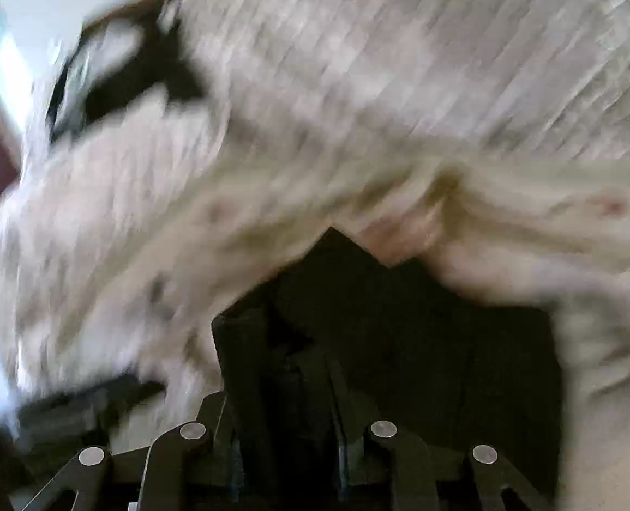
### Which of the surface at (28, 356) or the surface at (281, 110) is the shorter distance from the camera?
the surface at (28, 356)

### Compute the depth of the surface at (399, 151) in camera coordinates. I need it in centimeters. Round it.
48 cm

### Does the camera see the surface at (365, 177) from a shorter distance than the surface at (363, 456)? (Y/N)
N

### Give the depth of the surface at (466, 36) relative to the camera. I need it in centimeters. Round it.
36 cm

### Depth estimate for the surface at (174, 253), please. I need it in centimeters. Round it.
39 cm

